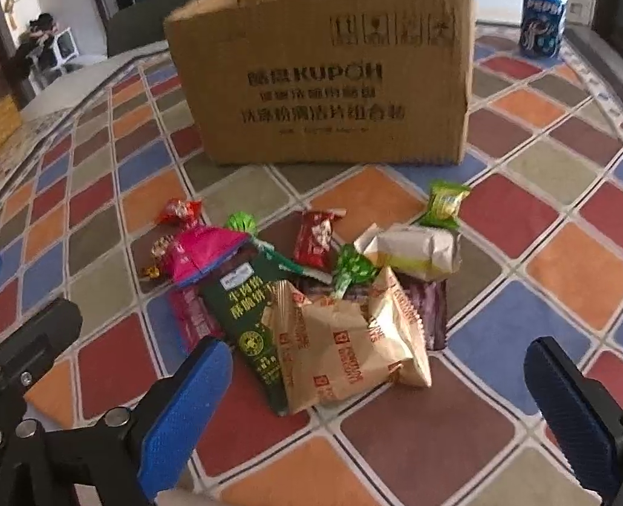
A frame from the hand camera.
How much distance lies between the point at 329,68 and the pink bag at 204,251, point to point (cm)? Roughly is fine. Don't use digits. fifteen centimetres
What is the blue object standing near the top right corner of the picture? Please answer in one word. Can
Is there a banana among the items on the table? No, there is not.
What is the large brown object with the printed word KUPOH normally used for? It is normally used for packing, storing or shipping goods.
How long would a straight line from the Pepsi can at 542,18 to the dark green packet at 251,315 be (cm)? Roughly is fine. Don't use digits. fifty centimetres
